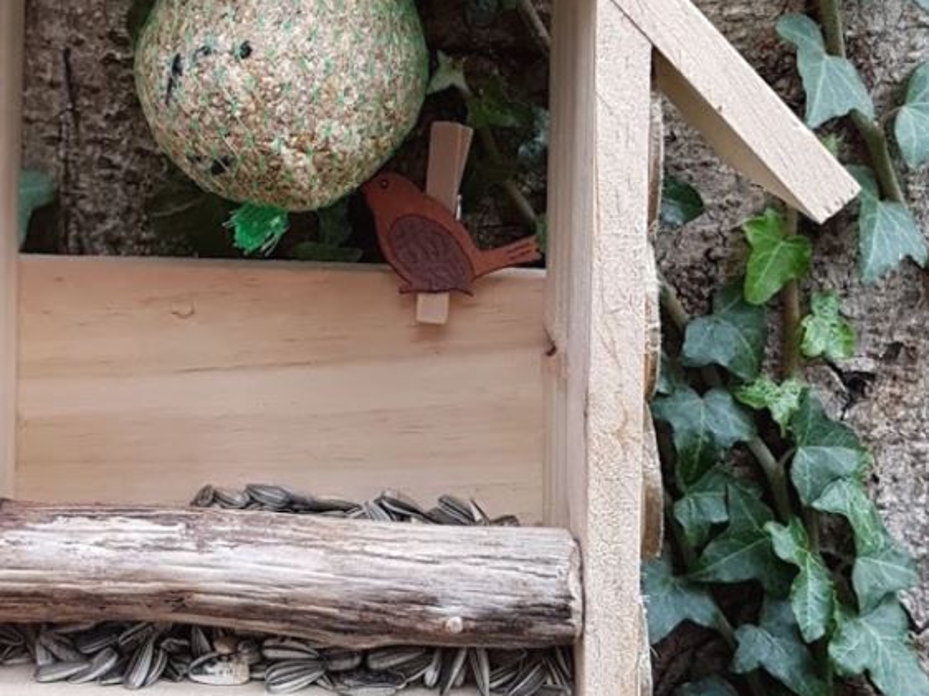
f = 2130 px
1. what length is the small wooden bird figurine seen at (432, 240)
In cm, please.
I make the small wooden bird figurine seen at (432, 240) about 4.2cm.
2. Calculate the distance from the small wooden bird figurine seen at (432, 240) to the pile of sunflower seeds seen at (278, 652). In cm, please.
Best guess: 11.4cm.
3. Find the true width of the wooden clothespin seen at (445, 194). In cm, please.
About 0.8cm across.
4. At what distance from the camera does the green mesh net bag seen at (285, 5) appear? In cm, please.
I'd estimate 45.8cm.
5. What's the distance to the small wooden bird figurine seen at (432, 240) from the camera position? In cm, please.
That's 51.6cm.
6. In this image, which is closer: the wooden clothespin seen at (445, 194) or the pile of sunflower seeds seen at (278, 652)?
Going with the pile of sunflower seeds.
